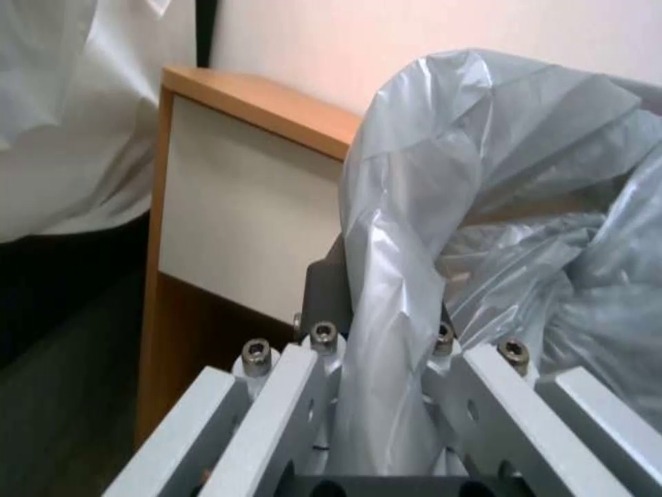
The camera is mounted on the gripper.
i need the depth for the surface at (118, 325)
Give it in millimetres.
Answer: roughly 557 millimetres
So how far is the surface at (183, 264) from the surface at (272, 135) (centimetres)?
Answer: roughly 14.7 centimetres
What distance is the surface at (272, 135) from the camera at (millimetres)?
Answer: roughly 315 millimetres
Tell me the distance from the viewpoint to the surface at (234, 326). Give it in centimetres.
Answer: roughly 69.2 centimetres
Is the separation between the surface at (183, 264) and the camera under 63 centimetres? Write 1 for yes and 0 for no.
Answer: 1
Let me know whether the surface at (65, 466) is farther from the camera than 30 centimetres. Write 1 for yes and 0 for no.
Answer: 1
